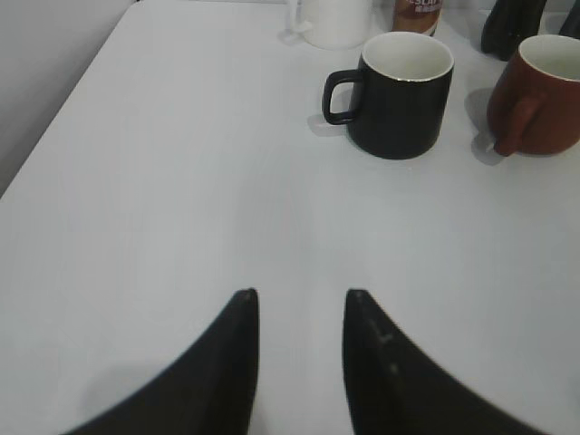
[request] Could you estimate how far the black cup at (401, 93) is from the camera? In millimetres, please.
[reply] Approximately 376 mm
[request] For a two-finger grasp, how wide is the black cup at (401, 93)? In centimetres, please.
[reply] Approximately 10.5 cm
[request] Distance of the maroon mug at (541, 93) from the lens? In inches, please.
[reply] Approximately 14.9 in
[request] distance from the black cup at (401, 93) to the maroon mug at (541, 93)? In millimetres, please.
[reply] Approximately 119 mm
